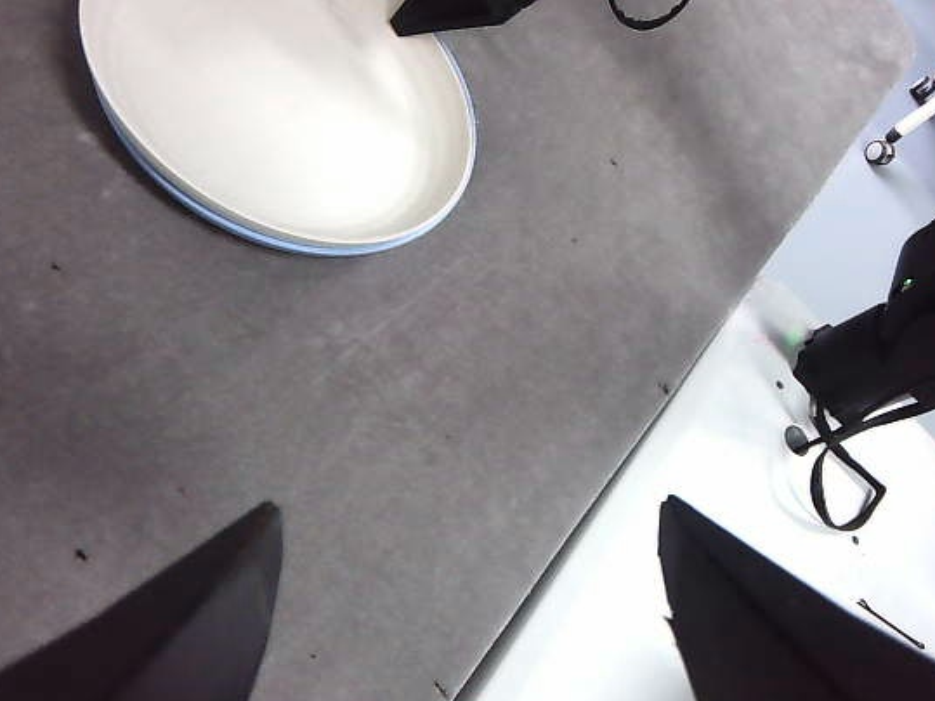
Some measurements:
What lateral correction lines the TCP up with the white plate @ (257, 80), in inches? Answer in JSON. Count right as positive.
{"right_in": -4.5}
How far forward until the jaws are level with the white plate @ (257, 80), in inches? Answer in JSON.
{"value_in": 13.1}
